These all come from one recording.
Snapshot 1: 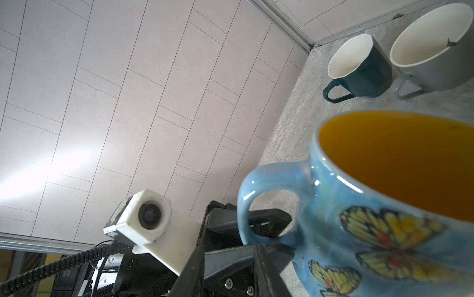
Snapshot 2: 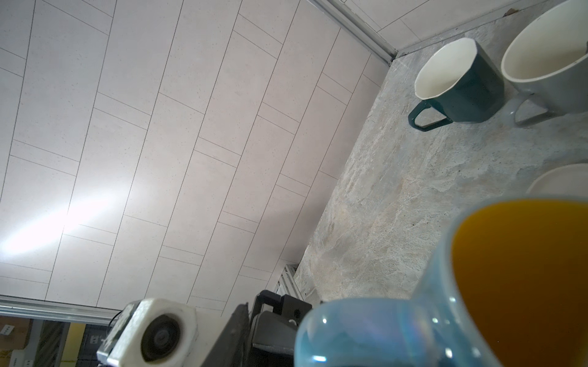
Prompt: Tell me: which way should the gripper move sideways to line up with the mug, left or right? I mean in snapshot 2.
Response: right

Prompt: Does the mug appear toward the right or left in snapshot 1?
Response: right

